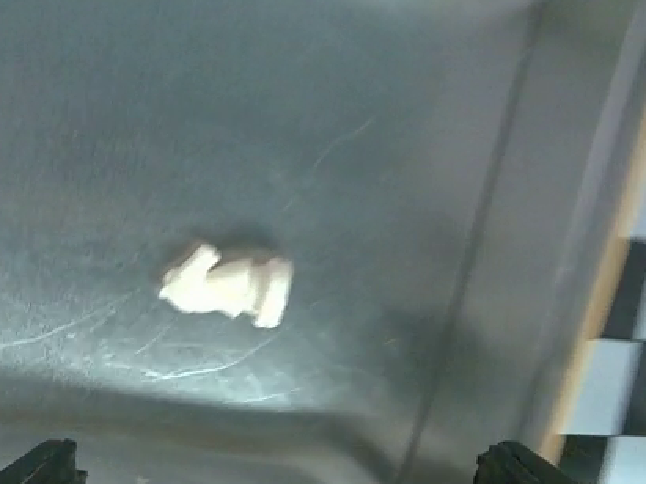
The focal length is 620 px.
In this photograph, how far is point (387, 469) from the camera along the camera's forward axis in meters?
0.191

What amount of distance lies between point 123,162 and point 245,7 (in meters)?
0.050

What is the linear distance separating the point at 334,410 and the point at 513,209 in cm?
7.7

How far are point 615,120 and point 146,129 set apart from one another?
4.41 inches

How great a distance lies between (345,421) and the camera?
18.3 cm

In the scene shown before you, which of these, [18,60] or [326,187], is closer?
[18,60]

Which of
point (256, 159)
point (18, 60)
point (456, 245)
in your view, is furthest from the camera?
point (456, 245)

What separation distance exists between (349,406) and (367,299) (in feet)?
0.107

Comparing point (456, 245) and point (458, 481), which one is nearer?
point (458, 481)

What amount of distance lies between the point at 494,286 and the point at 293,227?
0.059 meters

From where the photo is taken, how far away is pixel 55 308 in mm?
149

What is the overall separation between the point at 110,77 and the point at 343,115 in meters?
0.062

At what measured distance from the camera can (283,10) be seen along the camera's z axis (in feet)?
0.525

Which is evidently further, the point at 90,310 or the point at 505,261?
the point at 505,261

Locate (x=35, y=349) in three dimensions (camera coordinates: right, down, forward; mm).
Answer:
(-72, 27, 148)

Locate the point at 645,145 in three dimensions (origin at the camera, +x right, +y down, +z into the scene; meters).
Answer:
(0.072, -0.022, 0.143)

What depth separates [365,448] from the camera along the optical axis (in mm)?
188

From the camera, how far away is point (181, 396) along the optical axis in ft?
0.537

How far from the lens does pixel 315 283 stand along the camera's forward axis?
0.173 m

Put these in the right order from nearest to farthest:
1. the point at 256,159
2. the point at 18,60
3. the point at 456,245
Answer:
the point at 18,60 → the point at 256,159 → the point at 456,245

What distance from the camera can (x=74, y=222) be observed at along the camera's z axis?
0.148 m

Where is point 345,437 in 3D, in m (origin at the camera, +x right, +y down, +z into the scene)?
(0.006, 0.059, 0.184)

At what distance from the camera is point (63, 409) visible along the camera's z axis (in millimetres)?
153
